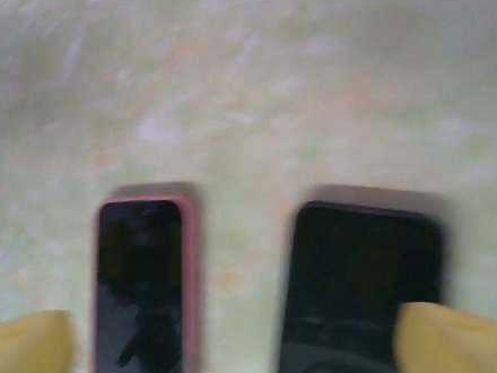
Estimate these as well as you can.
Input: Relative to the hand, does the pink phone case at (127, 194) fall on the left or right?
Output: Left.
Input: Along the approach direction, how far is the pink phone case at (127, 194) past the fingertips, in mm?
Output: Approx. 182 millimetres.
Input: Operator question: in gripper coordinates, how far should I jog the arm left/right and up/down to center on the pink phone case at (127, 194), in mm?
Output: 69 millimetres to the left; 72 millimetres down.
